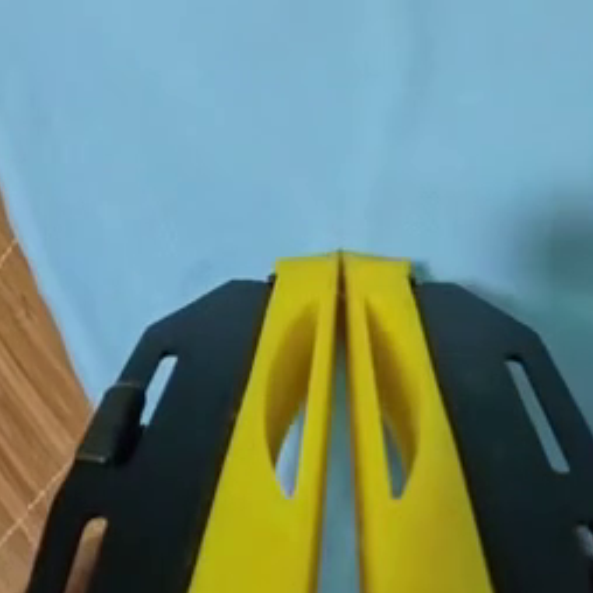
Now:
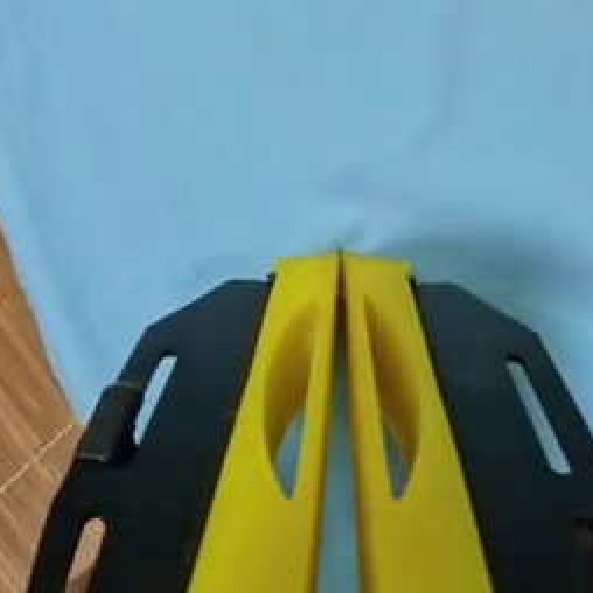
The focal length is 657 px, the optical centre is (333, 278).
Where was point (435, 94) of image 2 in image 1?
[406, 71]
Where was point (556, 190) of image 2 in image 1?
[542, 156]
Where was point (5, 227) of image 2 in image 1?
[28, 251]
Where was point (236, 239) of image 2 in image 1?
[227, 241]
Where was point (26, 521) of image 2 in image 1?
hidden
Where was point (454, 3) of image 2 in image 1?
out of view
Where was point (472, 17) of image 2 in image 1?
out of view
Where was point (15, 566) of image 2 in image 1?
hidden
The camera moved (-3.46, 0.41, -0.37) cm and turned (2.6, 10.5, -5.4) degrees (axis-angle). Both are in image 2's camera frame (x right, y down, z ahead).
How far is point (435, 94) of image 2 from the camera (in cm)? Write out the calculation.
Same point in image 1: (406, 71)
Lens distortion: small
Corrected for the turn = (406, 71) rotated by (-2.6, -10.5, 5.4) degrees = (303, 106)
Disparity in x = 303 − 435 = -132 px
Pixels from centre = 303 − 333 = -30 px
Depth = (focal length × move right − pixels from centre × move ahead) / disparity = (657 × (-3.46) − (-30) × (-0.37)) / (-132) = (-2273.22 − 11.1) / (-132) = -2284.32 / (-132) = 17.3 cm
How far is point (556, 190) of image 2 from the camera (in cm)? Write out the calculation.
Same point in image 1: (542, 156)
Lens distortion: too large to triangulate
Depth by eye ≈ 16.8 cm
